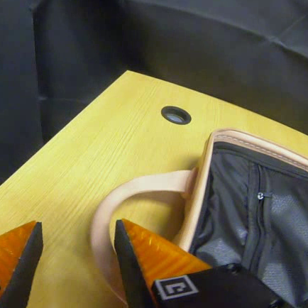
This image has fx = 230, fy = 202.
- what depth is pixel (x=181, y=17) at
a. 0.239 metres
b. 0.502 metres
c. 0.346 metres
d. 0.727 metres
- c.
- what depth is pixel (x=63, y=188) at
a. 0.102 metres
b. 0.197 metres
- b.
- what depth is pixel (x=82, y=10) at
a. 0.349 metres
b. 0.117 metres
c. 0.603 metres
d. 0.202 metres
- a.
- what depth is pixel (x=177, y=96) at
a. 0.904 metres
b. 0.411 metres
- b.
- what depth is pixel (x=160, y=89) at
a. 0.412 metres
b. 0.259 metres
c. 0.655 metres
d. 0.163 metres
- a.
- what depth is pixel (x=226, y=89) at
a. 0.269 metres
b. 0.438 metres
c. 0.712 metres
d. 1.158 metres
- b.
